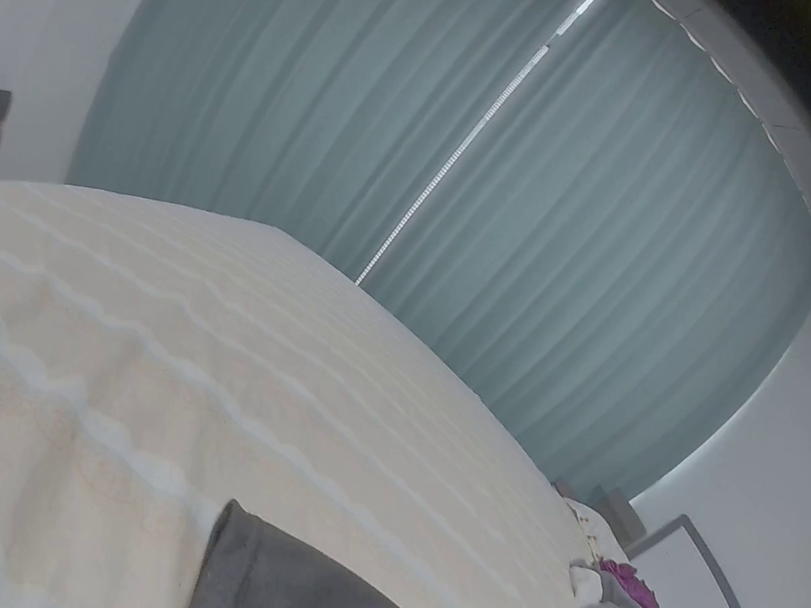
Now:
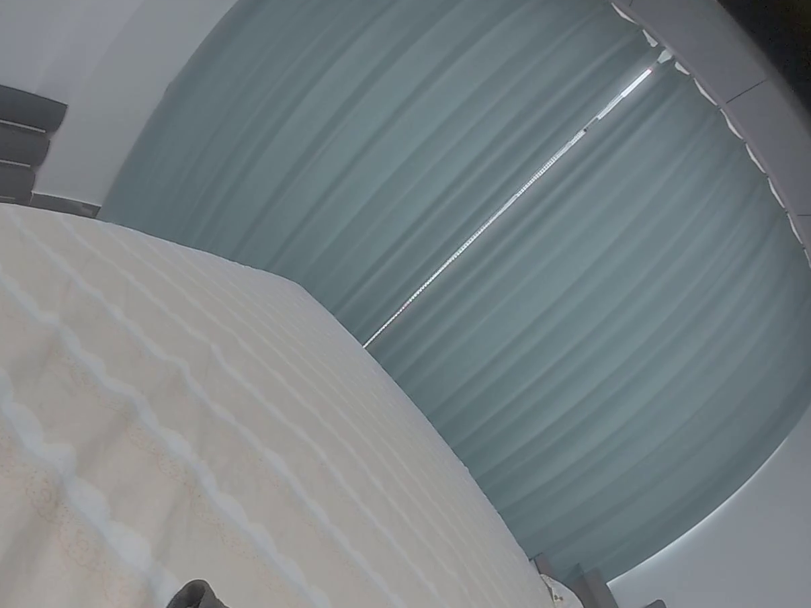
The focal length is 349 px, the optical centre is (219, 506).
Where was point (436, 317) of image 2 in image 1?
[425, 246]
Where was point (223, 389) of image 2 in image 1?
[227, 321]
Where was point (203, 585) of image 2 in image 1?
[238, 504]
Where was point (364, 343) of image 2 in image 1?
[356, 280]
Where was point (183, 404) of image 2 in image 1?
[189, 336]
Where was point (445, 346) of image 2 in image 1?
[438, 274]
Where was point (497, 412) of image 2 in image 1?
[500, 337]
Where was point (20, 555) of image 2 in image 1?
[39, 492]
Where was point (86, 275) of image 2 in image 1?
[65, 231]
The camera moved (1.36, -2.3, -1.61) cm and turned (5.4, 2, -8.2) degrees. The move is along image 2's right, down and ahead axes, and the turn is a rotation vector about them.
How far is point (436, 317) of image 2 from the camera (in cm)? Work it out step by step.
Same point in image 1: (425, 246)
Lens distortion: too large to triangulate
Depth ≈ 115.4 cm
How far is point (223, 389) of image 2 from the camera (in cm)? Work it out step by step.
Same point in image 1: (227, 321)
Lens distortion: too large to triangulate
Depth ≈ 30.2 cm
